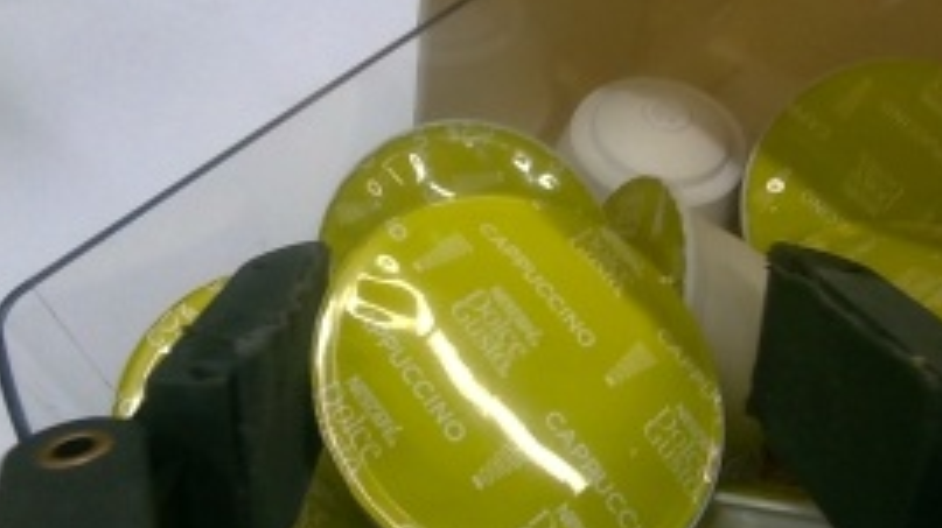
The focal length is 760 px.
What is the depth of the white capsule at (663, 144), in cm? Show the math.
True size ≈ 3.5 cm
Opposite edges: (567, 119), (740, 164)
Apparent size = √((740 − 567)² + (164 − 119)²) = 179 px
Distance from the camera = focal length × true size / apparent size = 760 × 3.5 / 179 = 14.9 cm
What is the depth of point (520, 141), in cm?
11.5
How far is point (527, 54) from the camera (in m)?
0.155
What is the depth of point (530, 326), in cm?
8.8
